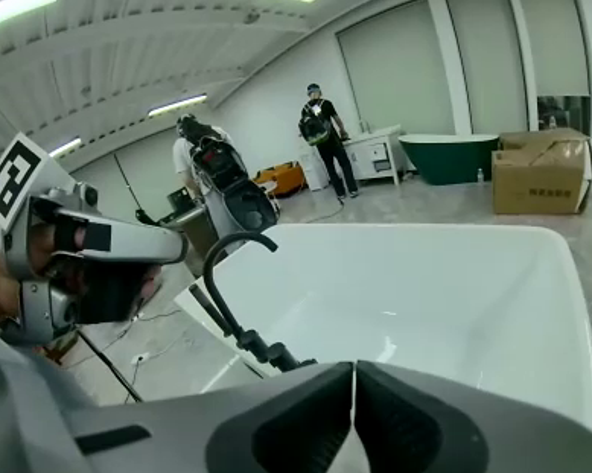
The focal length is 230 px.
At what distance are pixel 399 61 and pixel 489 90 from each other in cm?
137.5

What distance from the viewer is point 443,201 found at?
6.998 ft

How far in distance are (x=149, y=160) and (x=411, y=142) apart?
606.0cm

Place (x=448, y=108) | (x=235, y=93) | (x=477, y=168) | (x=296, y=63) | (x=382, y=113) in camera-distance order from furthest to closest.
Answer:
(x=235, y=93) > (x=296, y=63) > (x=382, y=113) > (x=448, y=108) > (x=477, y=168)

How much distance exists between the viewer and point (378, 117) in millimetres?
3423

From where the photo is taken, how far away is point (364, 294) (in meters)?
1.118

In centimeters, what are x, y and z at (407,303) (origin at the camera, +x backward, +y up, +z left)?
(-94.5, -31.2, -50.3)

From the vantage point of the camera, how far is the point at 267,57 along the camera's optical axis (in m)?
3.946

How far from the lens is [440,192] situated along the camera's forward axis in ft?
7.719

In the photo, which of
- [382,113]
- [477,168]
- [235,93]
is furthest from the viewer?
[235,93]

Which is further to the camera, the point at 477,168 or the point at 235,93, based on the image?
the point at 235,93

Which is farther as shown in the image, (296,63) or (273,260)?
(296,63)

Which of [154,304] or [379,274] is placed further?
[154,304]

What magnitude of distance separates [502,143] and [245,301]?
2.886m

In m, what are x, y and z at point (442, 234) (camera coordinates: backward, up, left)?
(-0.744, 0.011, -0.541)

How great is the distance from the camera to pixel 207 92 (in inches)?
201.20

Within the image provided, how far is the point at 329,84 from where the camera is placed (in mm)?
3650

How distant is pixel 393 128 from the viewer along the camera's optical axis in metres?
3.054

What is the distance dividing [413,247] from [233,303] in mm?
955

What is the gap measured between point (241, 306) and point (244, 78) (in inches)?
200.35

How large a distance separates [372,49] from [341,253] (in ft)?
11.876

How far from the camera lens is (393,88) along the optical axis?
3.011 metres

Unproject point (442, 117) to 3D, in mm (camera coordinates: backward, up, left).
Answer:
(-2689, 1783, -2015)
